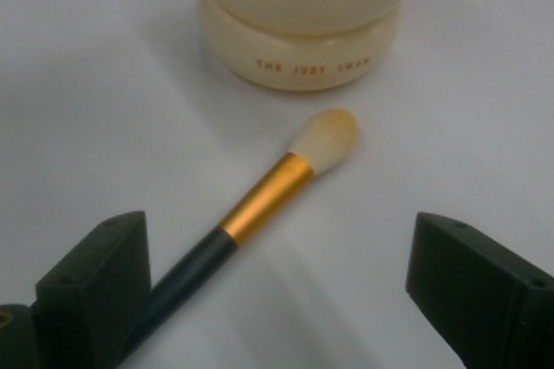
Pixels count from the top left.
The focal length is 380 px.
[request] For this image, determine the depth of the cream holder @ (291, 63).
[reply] Approx. 17 cm.
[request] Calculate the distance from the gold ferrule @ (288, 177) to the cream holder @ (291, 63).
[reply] Approx. 5 cm.
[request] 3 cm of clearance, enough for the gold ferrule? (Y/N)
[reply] Y.
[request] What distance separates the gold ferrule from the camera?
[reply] Approx. 15 cm.
